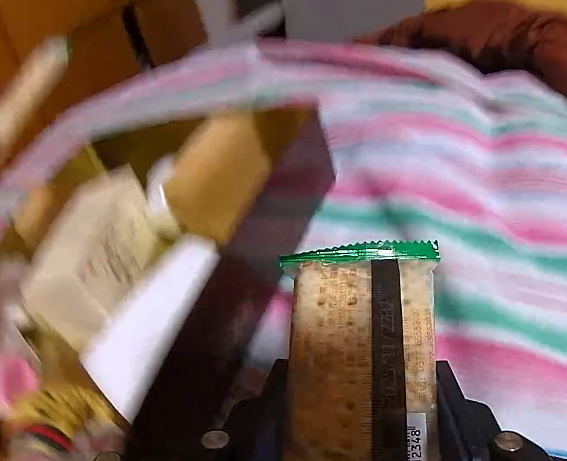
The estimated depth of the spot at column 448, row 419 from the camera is 3 inches.
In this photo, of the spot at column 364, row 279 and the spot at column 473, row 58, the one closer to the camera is the spot at column 364, row 279.
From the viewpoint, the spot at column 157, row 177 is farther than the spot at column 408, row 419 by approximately 5 inches.
